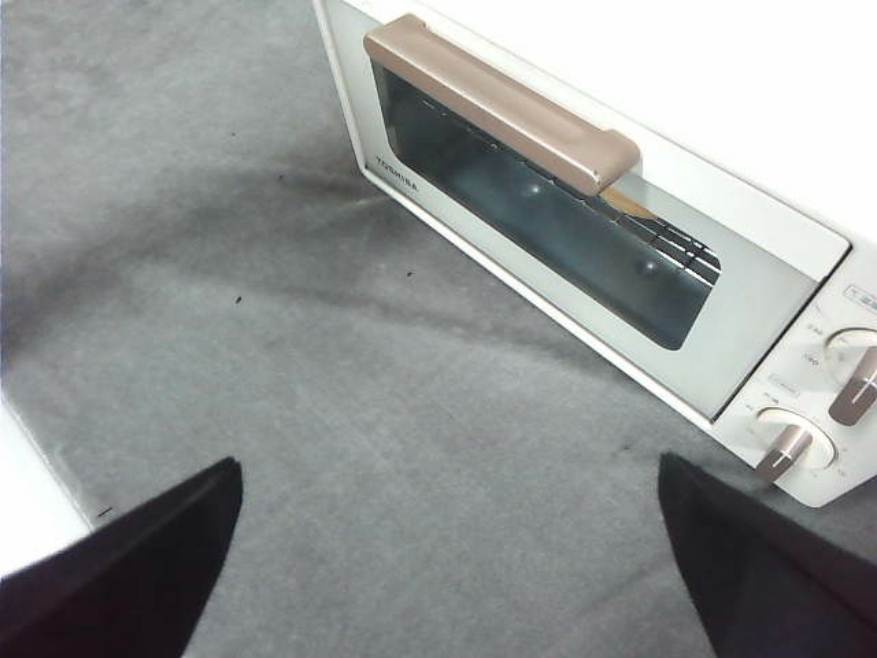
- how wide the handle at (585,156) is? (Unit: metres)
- ~0.026 m.
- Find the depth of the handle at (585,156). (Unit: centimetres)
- ~23.8 cm.
